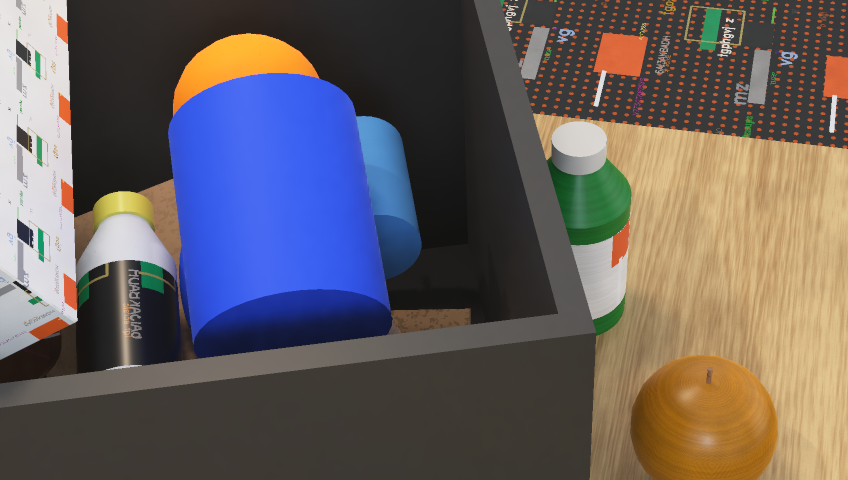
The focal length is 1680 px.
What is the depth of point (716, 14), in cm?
263.3
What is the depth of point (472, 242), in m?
1.01
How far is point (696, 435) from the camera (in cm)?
84.3
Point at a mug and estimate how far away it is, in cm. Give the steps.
Pixel: (275, 217)
Edge pixels: (179, 222), (370, 198)
Span in pixels = sqrt((370 - 179)**2 + (222 - 198)**2) = 193 px
Actual span ~ 8.5 cm
Distance from the camera = focal length * actual span / span in pixels = 1680 * 8.5 / 193 = 74.0 cm
